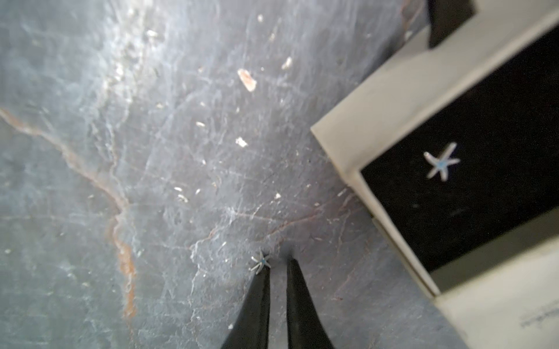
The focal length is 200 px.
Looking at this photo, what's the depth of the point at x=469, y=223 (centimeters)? Approx. 7 cm
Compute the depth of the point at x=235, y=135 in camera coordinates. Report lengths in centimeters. Approx. 7 cm
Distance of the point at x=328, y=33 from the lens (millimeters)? Approx. 57 mm
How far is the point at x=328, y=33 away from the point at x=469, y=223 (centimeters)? Approx. 8 cm
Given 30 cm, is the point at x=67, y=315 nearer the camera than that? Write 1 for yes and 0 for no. 1
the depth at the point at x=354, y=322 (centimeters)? Approx. 13 cm
